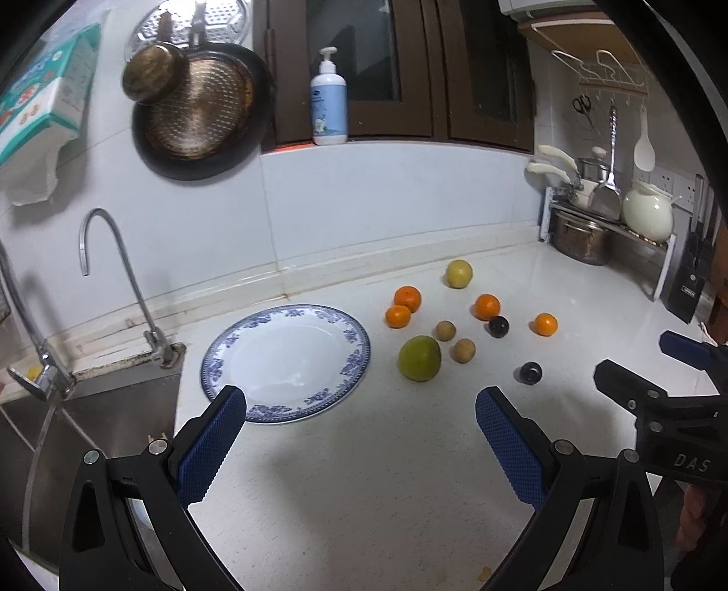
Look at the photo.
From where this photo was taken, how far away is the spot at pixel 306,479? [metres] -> roughly 0.206 metres
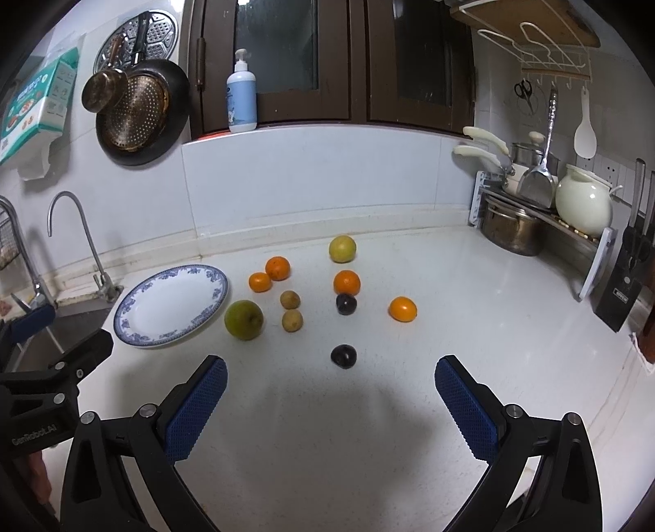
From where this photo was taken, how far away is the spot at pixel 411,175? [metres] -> roughly 0.546 metres
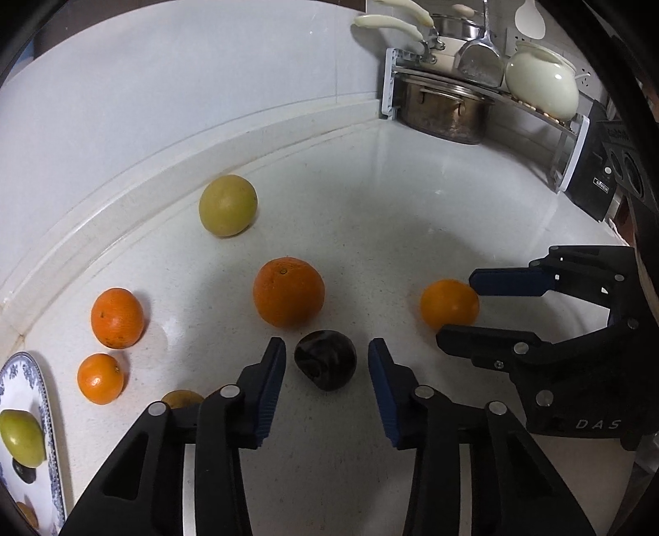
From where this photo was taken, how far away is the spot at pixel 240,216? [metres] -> roughly 0.181 metres
